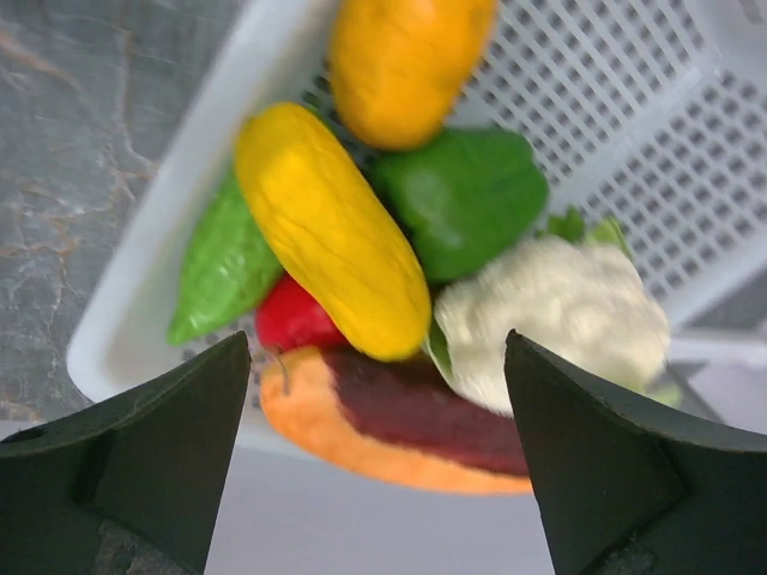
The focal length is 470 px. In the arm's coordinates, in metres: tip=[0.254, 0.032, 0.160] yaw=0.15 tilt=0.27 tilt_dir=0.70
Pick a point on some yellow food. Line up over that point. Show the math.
Yellow food: pixel (326, 227)
Spot straight below the gripper: (348, 265)
Error right in the image ≈ -0.006 m
Error up in the image ≈ 0.013 m
Image right, in the arm's axes = (cos(yaw), sin(yaw)) = (cos(0.15), sin(0.15)) = (0.989, 0.149)
Image up, in the arm's axes = (-sin(yaw), cos(yaw)) = (-0.149, 0.989)
Move = error right × image right + error up × image up = -0.006 × (0.989, 0.149) + 0.013 × (-0.149, 0.989) = (-0.008, 0.012) m
New position = tip + move = (0.254, 0.032) + (-0.008, 0.012) = (0.246, 0.044) m
Length of the move = √((-0.008)² + 0.012²) = 0.014 m
Lined up before moving (within 0.02 m)? 0.014 < 0.02, so yes
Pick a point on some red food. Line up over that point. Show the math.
Red food: pixel (291, 320)
Spot straight below the gripper: (348, 265)
Error right in the image ≈ -0.026 m
Error up in the image ≈ -0.056 m
Image right, in the arm's axes = (cos(yaw), sin(yaw)) = (cos(0.15), sin(0.15)) = (0.989, 0.149)
Image up, in the arm's axes = (-sin(yaw), cos(yaw)) = (-0.149, 0.989)
Move = error right × image right + error up × image up = -0.026 × (0.989, 0.149) + (-0.056) × (-0.149, 0.989) = (-0.017, -0.059) m
New position = tip + move = (0.254, 0.032) + (-0.017, -0.059) = (0.237, -0.027) m
Length of the move = √((-0.017)² + (-0.059)²) = 0.061 m
Lined up before moving (within 0.02 m)? 0.061 ≥ 0.02, so no
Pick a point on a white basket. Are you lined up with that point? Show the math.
White basket: pixel (638, 98)
Spot straight below the gripper: (348, 265)
Error right in the image ≈ 0.193 m
Error up in the image ≈ 0.015 m
Image right, in the arm's axes = (cos(yaw), sin(yaw)) = (cos(0.15), sin(0.15)) = (0.989, 0.149)
Image up, in the arm's axes = (-sin(yaw), cos(yaw)) = (-0.149, 0.989)
Move = error right × image right + error up × image up = 0.193 × (0.989, 0.149) + 0.015 × (-0.149, 0.989) = (0.189, 0.044) m
New position = tip + move = (0.254, 0.032) + (0.189, 0.044) = (0.443, 0.076) m
Length of the move = √(0.189² + 0.044²) = 0.194 m
Lined up (within 0.02 m)? 0.194 ≥ 0.02, so no
